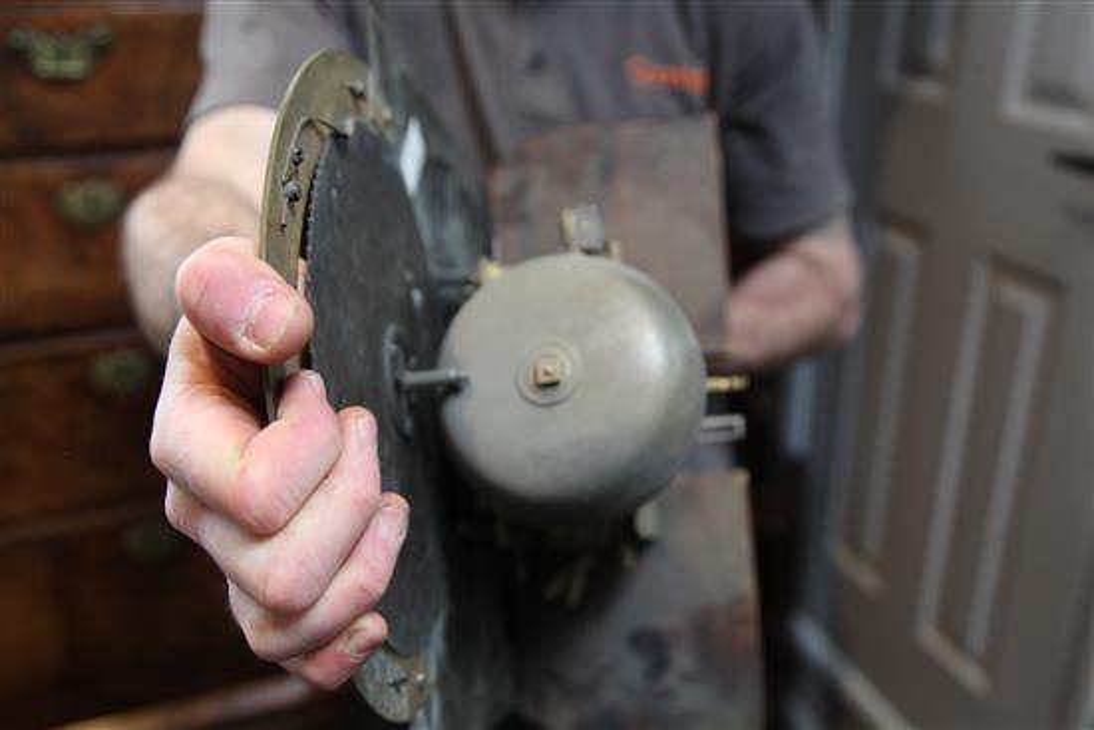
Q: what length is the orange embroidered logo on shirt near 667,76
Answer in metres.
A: 0.063 metres
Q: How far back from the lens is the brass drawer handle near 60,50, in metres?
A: 1.233 metres
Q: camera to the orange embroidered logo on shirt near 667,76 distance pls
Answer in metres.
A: 1.101 metres
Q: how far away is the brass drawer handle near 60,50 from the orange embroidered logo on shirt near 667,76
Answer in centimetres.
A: 52.7 centimetres
